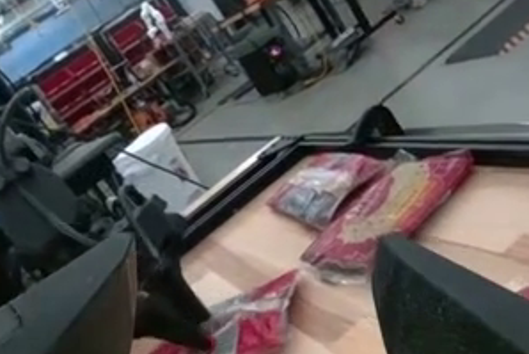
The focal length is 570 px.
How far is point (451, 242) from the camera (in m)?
0.470
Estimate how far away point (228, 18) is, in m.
5.470
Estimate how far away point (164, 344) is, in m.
0.553
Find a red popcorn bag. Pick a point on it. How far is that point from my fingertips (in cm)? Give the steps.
Where the fingertips would meet: pixel (260, 260), depth ≈ 10.9 cm
Red popcorn bag: pixel (407, 193), depth ≈ 54.8 cm
Forward = object depth − fingertip depth = 54.8 − 10.9 = 43.9 cm
Right of the fingertips ≈ 18.5 cm
Down from the fingertips ≈ 1.0 cm
Straight-line distance = √(forward² + right² + down²) = √(43.9² + 18.5² + 1.0²) = 47.6 cm
